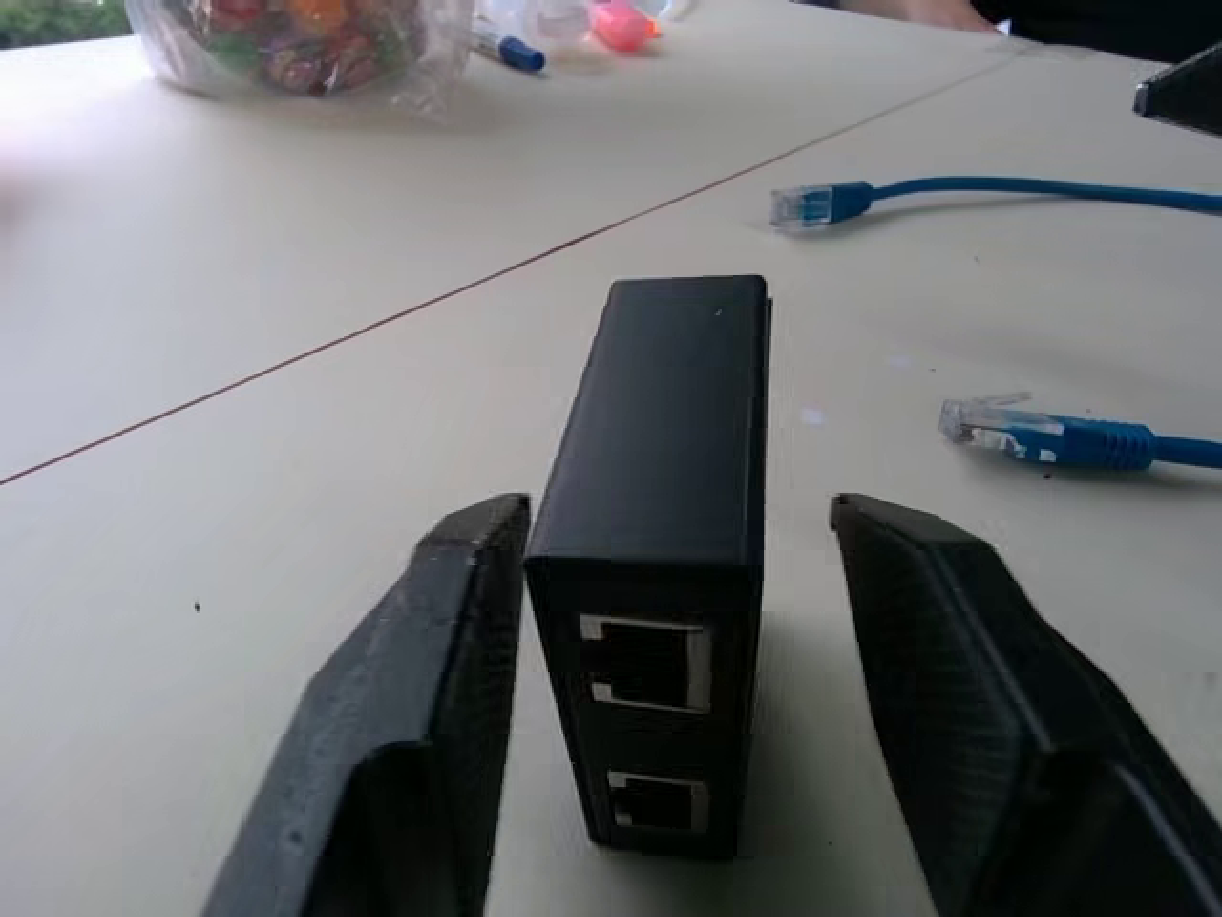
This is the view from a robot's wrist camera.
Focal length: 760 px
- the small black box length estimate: 0.087 m
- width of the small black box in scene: 0.024 m
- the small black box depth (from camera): 0.075 m
